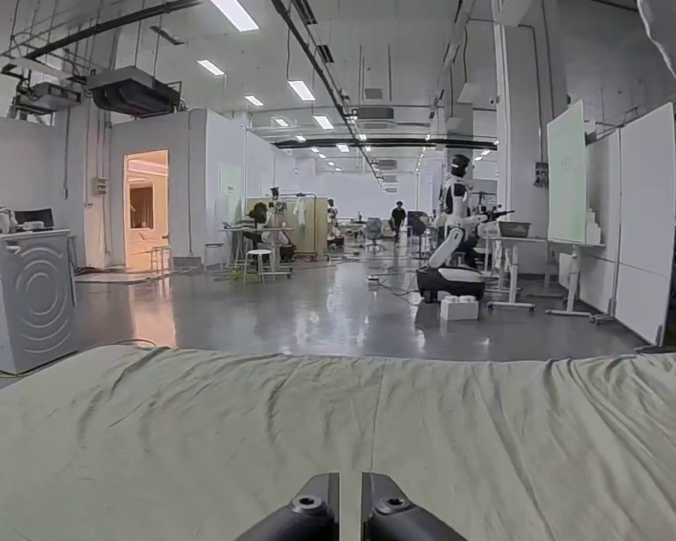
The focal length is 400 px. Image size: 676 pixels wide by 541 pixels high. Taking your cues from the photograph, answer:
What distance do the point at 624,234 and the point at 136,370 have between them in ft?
11.75

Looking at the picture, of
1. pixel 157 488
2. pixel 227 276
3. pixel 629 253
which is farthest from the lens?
pixel 227 276

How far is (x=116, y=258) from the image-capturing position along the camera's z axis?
6832 mm

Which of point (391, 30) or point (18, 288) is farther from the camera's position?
point (391, 30)

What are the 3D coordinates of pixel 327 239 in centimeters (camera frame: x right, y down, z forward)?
(-19.2, -53.9, 702.4)

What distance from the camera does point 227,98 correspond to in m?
7.48

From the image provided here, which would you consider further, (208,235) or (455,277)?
(208,235)

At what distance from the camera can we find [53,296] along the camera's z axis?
7.023 ft

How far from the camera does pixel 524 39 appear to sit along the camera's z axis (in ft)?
17.08

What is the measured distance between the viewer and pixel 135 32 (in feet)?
18.73

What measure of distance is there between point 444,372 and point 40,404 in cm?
92.8

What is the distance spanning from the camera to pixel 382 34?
6507 millimetres

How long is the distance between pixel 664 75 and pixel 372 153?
6.00 metres

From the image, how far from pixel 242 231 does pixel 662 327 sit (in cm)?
580.5

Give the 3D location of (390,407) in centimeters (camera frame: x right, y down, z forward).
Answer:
(10.1, 26.3, 73.7)

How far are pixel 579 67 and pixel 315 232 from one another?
5.63 meters

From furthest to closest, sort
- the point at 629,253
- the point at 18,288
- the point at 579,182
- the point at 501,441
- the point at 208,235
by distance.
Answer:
1. the point at 208,235
2. the point at 579,182
3. the point at 629,253
4. the point at 18,288
5. the point at 501,441

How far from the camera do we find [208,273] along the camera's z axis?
6191 millimetres

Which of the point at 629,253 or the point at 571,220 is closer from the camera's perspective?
the point at 629,253

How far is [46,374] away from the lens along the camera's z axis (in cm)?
84.8

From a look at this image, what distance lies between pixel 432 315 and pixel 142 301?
10.998 ft

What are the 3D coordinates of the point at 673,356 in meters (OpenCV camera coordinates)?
(1.002, 0.235, 0.903)

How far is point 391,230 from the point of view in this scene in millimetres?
6909
